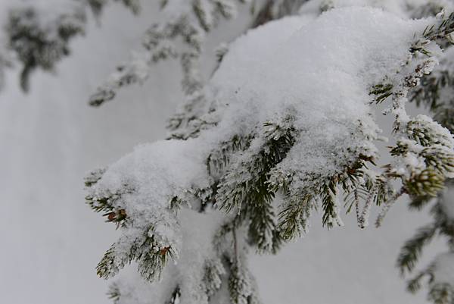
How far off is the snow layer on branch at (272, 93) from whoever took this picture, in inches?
15.8 in
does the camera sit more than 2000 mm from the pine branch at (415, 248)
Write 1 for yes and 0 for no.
0
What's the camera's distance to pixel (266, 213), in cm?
46.9 cm
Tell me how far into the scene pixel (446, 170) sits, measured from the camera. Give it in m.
0.322 m
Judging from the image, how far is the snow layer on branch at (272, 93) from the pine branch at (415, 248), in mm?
373 mm
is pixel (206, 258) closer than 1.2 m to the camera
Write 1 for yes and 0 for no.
1
